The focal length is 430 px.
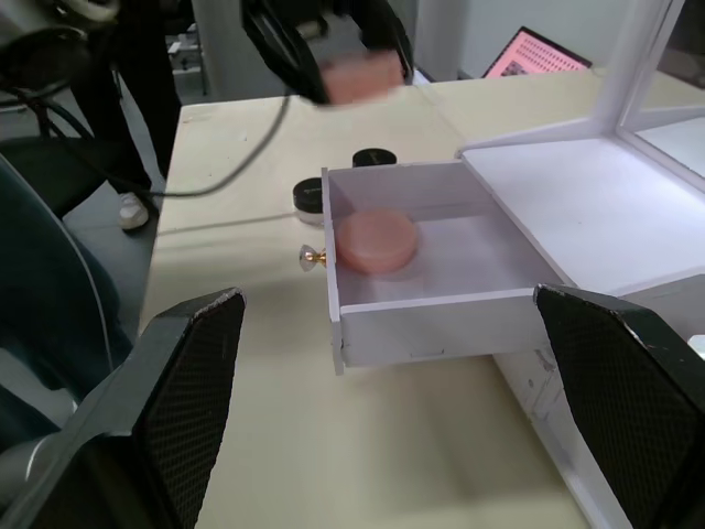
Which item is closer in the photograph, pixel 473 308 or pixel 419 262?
pixel 473 308

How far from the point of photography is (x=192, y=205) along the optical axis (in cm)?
47.7

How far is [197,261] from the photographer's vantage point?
40.8cm

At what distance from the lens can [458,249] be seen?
304mm

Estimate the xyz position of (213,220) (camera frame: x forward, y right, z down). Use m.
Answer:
(0.456, -0.148, -0.041)

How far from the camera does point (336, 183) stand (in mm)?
318

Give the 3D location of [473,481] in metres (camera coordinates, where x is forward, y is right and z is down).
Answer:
(0.257, 0.071, 0.132)

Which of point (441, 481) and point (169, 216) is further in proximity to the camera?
point (169, 216)

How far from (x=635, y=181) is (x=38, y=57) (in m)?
0.389

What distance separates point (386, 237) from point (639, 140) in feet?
0.664

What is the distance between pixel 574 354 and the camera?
0.088m

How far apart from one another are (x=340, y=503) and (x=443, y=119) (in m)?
0.548

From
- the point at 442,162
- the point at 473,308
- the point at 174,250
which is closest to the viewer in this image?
the point at 473,308

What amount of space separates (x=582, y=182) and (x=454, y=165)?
86 mm

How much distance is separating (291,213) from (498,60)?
1.093 m

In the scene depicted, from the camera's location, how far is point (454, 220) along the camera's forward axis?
330 mm

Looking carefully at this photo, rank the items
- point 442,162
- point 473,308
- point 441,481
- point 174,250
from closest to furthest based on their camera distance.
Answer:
point 473,308 < point 441,481 < point 442,162 < point 174,250

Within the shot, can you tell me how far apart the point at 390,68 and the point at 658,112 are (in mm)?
255

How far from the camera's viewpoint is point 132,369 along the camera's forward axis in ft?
0.208

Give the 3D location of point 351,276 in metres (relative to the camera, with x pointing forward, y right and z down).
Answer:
(0.285, -0.001, 0.010)

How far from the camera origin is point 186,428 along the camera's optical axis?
0.069 metres

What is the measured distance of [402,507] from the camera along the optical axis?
248 millimetres
